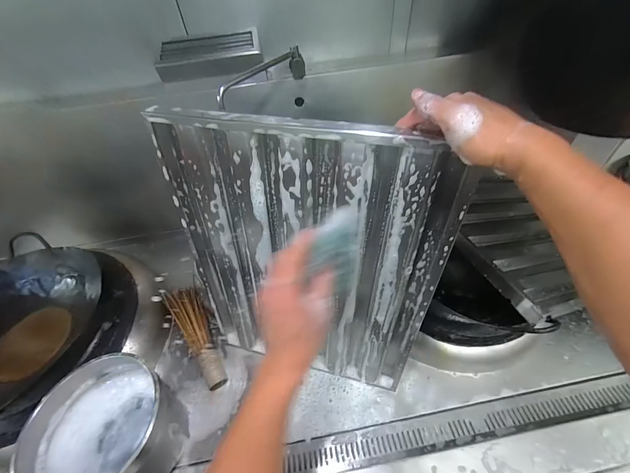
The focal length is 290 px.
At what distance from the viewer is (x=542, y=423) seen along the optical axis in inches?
24.41

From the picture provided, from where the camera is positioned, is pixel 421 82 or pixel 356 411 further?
pixel 421 82

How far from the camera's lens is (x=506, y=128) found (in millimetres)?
255

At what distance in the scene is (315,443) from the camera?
2.073 feet

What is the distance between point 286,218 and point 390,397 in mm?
515

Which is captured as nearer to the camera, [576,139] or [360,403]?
[360,403]

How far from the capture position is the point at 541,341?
0.72 meters

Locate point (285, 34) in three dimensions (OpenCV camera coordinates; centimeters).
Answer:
(-8.0, -55.1, 78.7)

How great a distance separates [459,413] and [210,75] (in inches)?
38.71

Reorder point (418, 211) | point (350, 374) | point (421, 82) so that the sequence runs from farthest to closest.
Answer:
point (421, 82) → point (350, 374) → point (418, 211)

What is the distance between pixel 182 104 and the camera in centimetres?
73.9

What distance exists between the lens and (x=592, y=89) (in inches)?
28.99

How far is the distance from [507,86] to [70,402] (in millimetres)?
1418

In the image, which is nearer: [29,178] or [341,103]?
[341,103]

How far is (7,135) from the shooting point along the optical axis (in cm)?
83.9

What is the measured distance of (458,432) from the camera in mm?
631

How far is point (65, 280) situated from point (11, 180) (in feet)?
1.53

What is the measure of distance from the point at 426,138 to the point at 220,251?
1.345 ft

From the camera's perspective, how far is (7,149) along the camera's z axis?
86.6 centimetres

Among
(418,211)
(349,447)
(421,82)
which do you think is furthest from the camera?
(421,82)

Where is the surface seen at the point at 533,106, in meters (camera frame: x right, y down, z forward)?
(0.677, -0.403, 0.895)

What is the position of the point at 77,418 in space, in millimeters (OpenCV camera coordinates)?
(-458, 350, 555)

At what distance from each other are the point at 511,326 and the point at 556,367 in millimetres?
283
